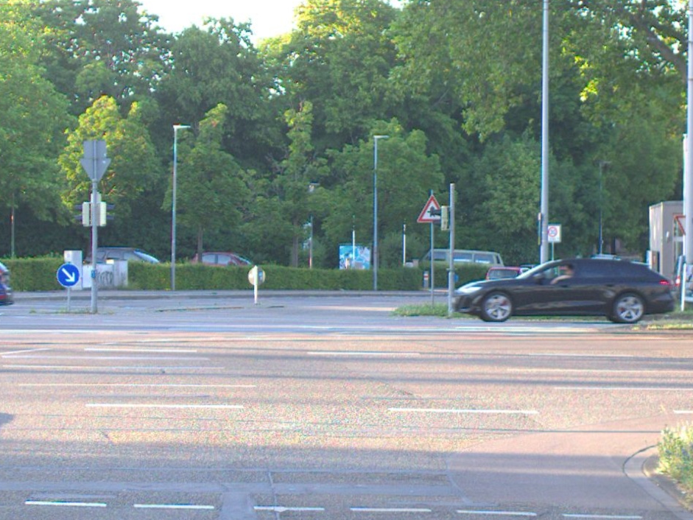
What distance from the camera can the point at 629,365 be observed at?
32.6 m

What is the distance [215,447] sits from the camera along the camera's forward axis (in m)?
20.4

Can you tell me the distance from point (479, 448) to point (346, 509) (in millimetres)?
5290

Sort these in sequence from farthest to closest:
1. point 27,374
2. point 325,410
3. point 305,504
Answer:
point 27,374 → point 325,410 → point 305,504

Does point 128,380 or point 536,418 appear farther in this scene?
point 128,380

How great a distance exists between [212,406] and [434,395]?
3.06 m

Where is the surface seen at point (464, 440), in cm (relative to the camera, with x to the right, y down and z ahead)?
(104, 158, 2223)

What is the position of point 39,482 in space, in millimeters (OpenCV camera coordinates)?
(-2101, 1514, 17200)

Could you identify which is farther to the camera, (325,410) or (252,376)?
(252,376)

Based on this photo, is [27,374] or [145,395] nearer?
[145,395]

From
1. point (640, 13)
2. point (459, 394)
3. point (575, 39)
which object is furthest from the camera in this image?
point (575, 39)

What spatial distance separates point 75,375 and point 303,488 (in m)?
12.6

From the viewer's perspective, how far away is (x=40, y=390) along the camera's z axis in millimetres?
27046

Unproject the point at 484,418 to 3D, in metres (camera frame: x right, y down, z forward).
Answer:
(1.35, 1.54, 24.61)

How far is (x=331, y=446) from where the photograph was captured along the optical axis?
69.0 feet

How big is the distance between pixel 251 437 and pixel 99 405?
3.67 m

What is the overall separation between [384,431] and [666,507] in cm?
619

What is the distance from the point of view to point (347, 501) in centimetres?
1668

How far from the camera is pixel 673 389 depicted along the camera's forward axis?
2872 cm

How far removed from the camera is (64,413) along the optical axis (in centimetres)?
2409

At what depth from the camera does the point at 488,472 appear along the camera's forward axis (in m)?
19.2

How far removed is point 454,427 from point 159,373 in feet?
23.0

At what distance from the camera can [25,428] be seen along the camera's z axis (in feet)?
73.0
